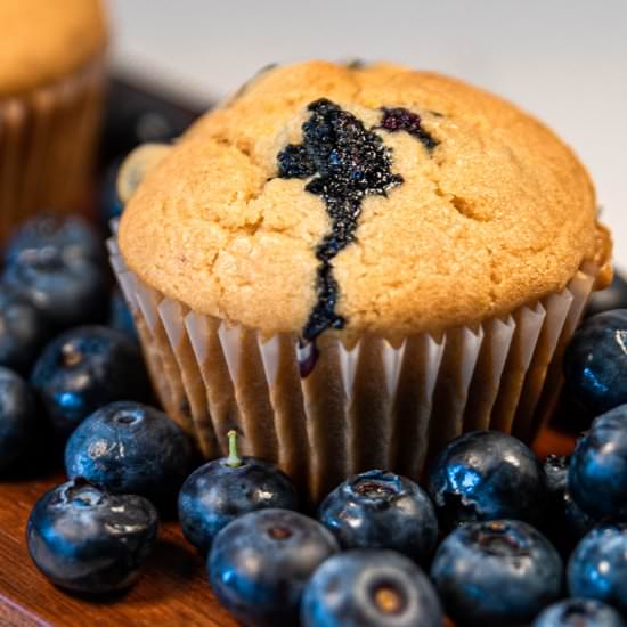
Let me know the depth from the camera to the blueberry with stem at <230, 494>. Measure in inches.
8 inches

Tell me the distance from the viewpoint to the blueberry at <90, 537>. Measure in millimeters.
209 millimeters

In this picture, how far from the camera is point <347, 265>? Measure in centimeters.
22 centimeters

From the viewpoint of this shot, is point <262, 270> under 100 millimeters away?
no

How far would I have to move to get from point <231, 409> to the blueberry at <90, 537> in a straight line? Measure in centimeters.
3 centimeters

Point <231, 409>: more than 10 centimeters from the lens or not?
yes

